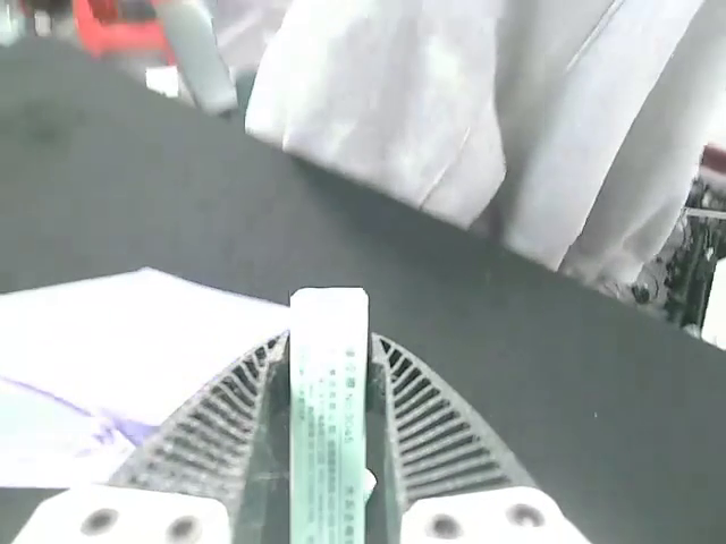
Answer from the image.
Q: Find the depth of point x=698, y=25. Give it in inches. No need to be exact.
A: 21
Q: Find the depth of point x=615, y=25. Give it in inches. No need to be exact.
A: 18
Q: Find the depth of point x=538, y=111. Give it in inches. No need to be exact.
A: 21
Q: Find the depth of point x=348, y=74. Give it in inches. No need to be exact.
A: 17
Q: Find the depth of point x=407, y=70. Give it in inches. No need to be exact.
A: 17
Q: Find the depth of point x=598, y=156. Give it in inches. No need to be exact.
A: 22
Q: distance from camera to point x=548, y=348 (inches)? No need to be exact.
A: 16
